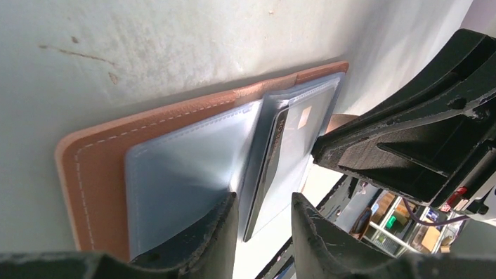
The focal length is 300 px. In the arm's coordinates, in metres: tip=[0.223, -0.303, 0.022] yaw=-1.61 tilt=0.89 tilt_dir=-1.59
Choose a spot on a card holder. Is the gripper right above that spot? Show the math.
Card holder: at (187, 165)
Going straight down, the gripper lands at: (254, 191)
Gap right in the image ≈ -0.028 m
Gap up in the image ≈ 0.044 m
Image right, in the arm's axes = (cos(yaw), sin(yaw)) = (cos(-1.61), sin(-1.61)) = (-0.039, -0.999)
Image up, in the arm's axes = (-sin(yaw), cos(yaw)) = (0.999, -0.039)
Move = gap right × image right + gap up × image up = -0.028 × (-0.039, -0.999) + 0.044 × (0.999, -0.039) = (0.045, 0.026) m
New position = tip + move = (0.223, -0.303) + (0.045, 0.026) = (0.268, -0.277) m
Distance to move = √(0.045² + 0.026²) = 0.052 m
Lined up (within 0.02 m)? 0.052 ≥ 0.02, so no
